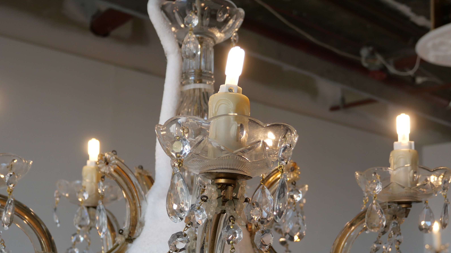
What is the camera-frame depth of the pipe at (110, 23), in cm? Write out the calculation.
Edge pixels: (92, 33), (122, 11)
Physical size across the line of sight: about 18.0 cm
Size in pixels = sqrt((122 - 92)^2 + (33 - 11)^2) = 37 px
Focal length: about 510 px
Depth = focal length * physical size / size in pixels = 510 * 18.0 / 37 = 248.1 cm
